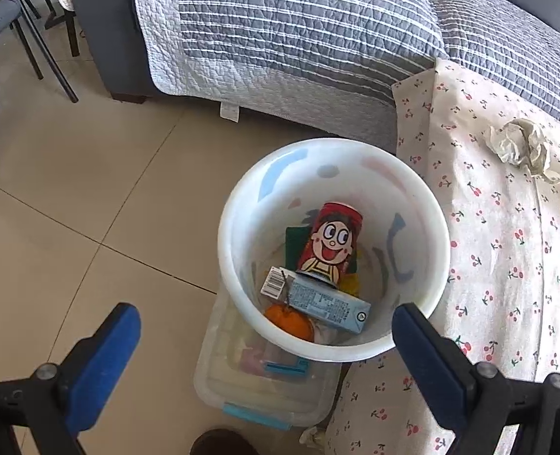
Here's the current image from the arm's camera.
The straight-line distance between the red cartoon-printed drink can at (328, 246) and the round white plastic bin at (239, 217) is 10.9 cm.
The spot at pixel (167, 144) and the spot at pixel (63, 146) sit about 33.3 cm from each other.
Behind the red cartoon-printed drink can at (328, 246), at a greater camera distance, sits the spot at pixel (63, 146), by 35.0 cm.
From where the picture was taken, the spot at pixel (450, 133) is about 28.8 cm away.
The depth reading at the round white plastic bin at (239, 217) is 24.9 cm.
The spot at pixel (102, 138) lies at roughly 67.3 cm from the camera.
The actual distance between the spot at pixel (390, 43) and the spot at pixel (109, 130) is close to 69.3 cm.
